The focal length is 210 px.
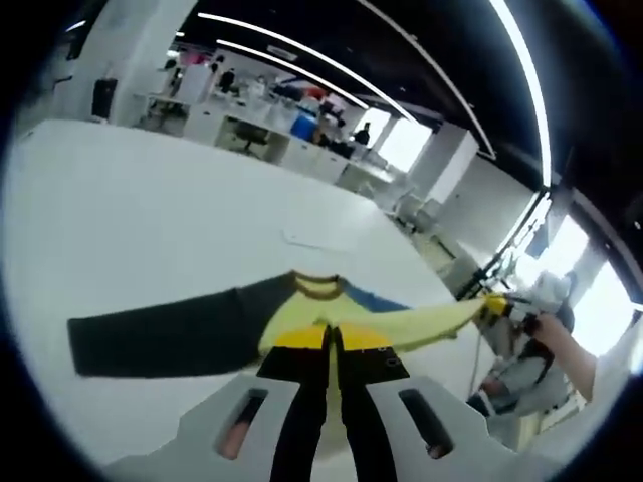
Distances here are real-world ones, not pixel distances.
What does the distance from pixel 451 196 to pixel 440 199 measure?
0.746m

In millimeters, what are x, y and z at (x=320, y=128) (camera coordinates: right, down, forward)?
(-110, -1323, 2382)

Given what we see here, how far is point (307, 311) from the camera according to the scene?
39.7cm

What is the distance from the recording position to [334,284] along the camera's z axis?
0.501 m

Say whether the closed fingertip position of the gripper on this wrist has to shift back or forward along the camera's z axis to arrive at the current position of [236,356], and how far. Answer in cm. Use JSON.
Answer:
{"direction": "forward", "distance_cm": 12.7}

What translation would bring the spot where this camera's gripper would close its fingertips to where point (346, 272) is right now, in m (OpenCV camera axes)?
(0.047, 0.050, 0.454)

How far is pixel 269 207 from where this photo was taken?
657 mm

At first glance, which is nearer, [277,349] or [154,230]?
[277,349]

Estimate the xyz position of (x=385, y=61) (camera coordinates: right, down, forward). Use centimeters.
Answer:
(111.6, -351.6, 312.9)

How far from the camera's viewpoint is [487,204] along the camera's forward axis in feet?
12.811

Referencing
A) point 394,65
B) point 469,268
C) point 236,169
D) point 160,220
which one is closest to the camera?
point 160,220

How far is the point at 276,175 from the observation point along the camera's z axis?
0.920m

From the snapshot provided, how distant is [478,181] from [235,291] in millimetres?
5507

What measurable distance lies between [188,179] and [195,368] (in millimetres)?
552

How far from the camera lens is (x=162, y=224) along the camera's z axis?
359 mm

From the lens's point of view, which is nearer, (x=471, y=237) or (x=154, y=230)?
(x=154, y=230)

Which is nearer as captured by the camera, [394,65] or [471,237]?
[394,65]

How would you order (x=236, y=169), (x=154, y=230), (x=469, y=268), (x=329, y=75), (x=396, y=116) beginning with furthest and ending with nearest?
(x=396, y=116), (x=329, y=75), (x=469, y=268), (x=236, y=169), (x=154, y=230)

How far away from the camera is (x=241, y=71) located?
478.4 cm

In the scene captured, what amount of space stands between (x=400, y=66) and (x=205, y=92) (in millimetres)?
3527

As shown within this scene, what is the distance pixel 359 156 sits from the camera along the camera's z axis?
363.4 cm

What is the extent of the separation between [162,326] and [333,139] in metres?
2.709

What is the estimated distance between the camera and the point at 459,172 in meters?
3.974

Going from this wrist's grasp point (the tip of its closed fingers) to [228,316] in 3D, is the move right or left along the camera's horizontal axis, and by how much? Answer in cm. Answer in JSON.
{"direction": "left", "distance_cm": 16.1}

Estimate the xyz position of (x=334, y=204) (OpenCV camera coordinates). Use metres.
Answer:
(0.019, -0.145, 0.974)

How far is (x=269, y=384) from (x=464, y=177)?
5725mm

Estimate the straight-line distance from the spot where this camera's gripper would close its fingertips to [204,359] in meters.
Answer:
0.230
